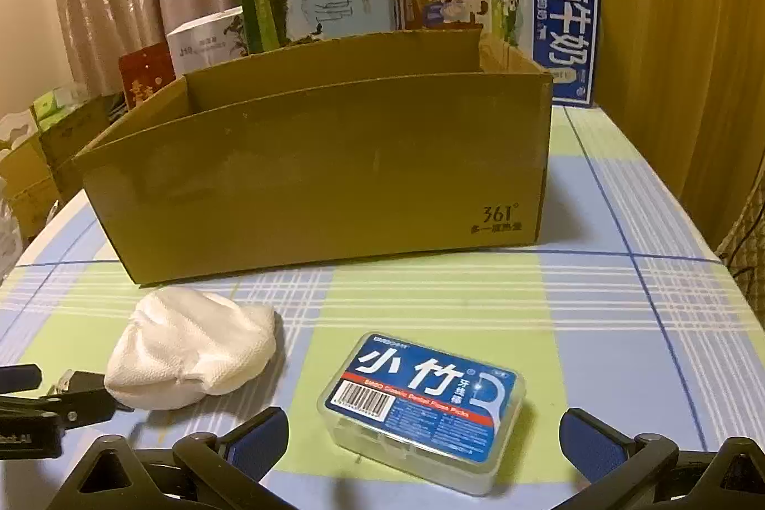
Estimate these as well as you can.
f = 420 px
Measured in 3D, the distance from the blue label at x=422, y=409 to the white cloth at x=192, y=347 is 12.6 centimeters.
The cardboard box is at a depth of 24.5 centimeters.
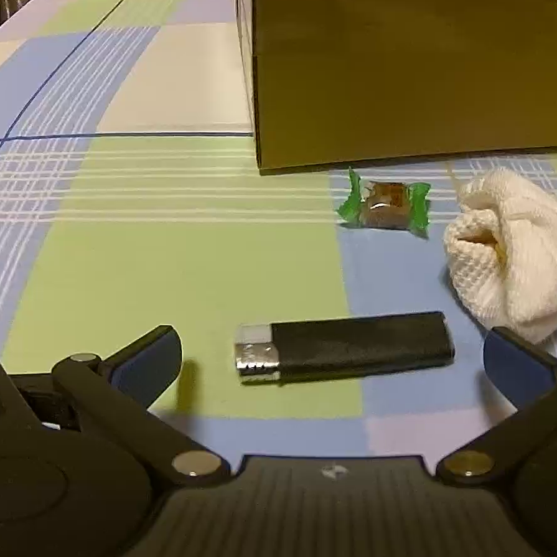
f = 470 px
Measured in 3D, the distance from the black lighter at x=345, y=347 to the green-wrapped candy at x=387, y=207 is 7.6 centimeters.
The open cardboard box is at a depth of 21.9 centimeters.
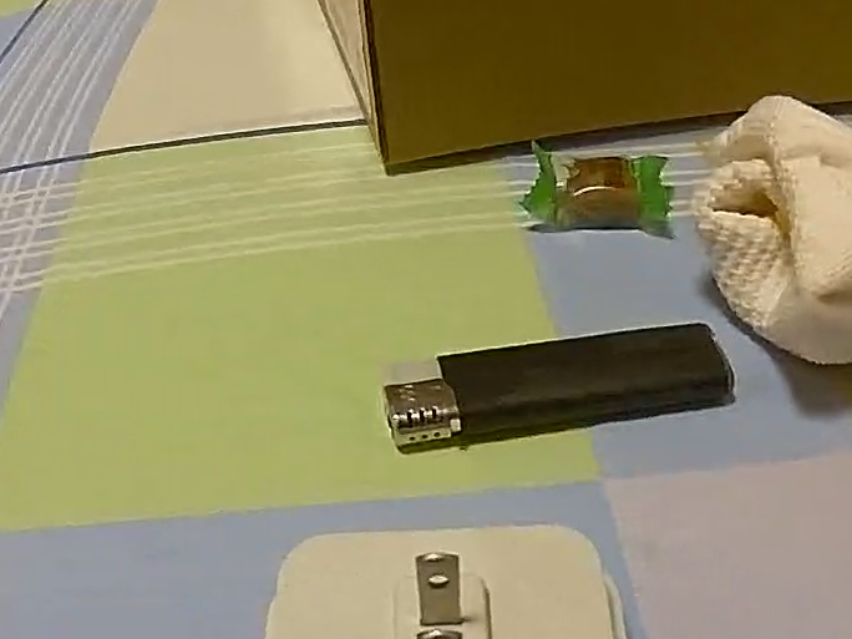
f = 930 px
Measured in 3D, the distance from the green-wrapped candy at x=601, y=192 to the checked tablecloth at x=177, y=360 is 12.8 centimeters.
The green-wrapped candy is at a depth of 26.0 centimeters.
